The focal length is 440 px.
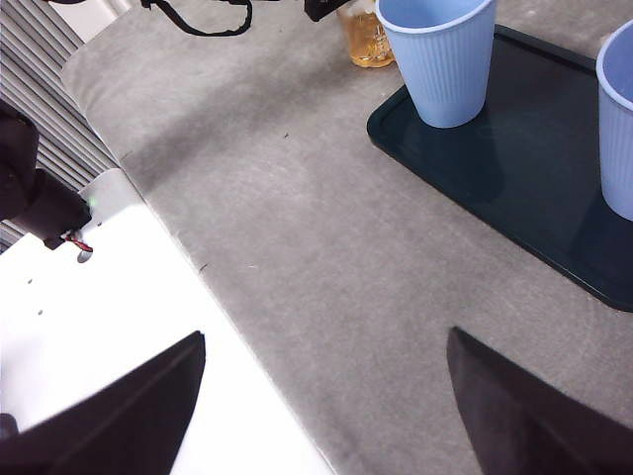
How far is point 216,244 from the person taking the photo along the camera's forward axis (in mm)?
410

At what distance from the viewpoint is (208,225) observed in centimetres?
42.6

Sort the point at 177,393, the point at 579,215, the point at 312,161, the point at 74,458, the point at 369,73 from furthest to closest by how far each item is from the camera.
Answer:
the point at 369,73 > the point at 312,161 > the point at 579,215 > the point at 177,393 > the point at 74,458

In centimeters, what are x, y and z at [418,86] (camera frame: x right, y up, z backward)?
(7.2, 11.4, -34.1)

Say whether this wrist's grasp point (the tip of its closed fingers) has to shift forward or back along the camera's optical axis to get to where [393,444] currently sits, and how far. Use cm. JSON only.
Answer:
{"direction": "forward", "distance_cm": 15.2}

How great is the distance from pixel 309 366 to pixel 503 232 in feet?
0.552

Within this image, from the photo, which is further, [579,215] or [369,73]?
[369,73]

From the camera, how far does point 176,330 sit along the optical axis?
377mm

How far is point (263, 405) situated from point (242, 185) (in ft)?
0.693

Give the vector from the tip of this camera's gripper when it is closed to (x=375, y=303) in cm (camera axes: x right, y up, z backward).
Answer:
(3.6, -1.9, -20.3)

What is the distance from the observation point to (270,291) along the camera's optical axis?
0.364 metres

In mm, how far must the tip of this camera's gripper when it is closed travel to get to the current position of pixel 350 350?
199

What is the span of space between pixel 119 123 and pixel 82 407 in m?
0.567

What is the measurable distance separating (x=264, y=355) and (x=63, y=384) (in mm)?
195

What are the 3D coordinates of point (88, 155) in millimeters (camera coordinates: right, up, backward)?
(-711, 243, -1352)

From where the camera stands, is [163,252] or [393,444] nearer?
[393,444]

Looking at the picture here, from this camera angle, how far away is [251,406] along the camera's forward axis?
320 mm

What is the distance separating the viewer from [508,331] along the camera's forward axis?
285 mm

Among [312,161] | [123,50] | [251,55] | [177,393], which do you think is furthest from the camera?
[123,50]

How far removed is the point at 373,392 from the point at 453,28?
241mm

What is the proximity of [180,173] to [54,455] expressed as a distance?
439 mm

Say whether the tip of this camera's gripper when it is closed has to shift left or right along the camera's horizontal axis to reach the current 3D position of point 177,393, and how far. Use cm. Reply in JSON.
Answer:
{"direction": "left", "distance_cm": 3.5}

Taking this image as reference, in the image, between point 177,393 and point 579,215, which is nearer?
point 177,393

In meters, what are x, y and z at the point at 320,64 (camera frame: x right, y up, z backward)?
(-0.004, 0.188, -0.489)

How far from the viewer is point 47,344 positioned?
1.386ft

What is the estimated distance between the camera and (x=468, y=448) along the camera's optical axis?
0.261 m

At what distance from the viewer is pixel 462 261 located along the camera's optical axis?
0.319 m
